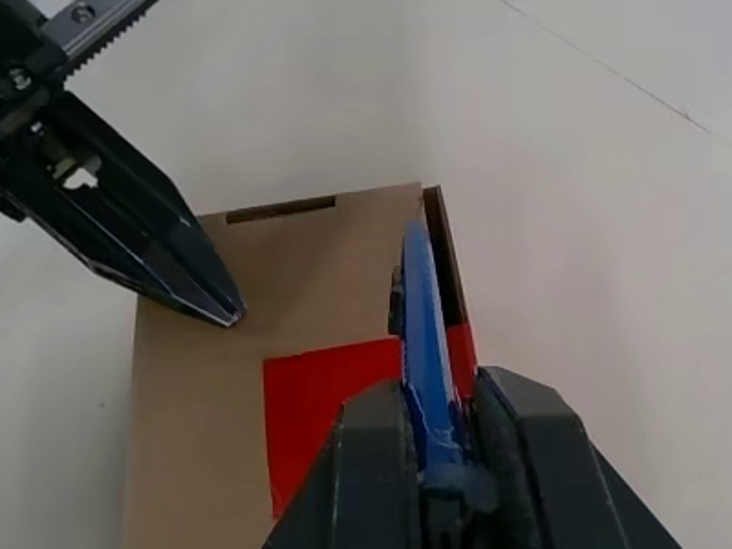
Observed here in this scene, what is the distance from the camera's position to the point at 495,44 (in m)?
0.337

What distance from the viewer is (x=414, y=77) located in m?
0.332

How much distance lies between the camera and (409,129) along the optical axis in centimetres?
31.7

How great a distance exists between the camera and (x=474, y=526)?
68mm

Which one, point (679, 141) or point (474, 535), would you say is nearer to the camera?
point (474, 535)

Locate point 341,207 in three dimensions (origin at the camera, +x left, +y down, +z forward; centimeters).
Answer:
(0.7, -1.9, 21.0)

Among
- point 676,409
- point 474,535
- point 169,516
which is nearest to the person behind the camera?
point 474,535

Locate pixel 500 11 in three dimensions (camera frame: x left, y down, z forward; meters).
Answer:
(-0.063, -0.122, 0.347)

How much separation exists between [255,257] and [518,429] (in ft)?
0.465

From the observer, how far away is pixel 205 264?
195mm

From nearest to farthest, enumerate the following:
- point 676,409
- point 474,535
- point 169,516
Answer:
point 474,535 < point 169,516 < point 676,409

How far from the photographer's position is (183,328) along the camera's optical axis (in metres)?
0.197

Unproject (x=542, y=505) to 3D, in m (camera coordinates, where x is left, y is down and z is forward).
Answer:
(-0.016, 0.021, 0.063)

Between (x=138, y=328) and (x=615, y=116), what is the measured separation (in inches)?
8.38

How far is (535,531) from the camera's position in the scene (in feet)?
0.201

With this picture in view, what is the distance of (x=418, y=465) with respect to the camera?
3.01 inches

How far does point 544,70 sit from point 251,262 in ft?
0.605

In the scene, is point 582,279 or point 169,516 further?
point 582,279

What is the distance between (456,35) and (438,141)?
6.4cm

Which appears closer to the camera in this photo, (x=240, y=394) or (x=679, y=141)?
(x=240, y=394)

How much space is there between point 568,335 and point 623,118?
10.7 cm

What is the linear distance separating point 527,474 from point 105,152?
0.162 meters

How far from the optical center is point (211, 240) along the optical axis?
21.1cm
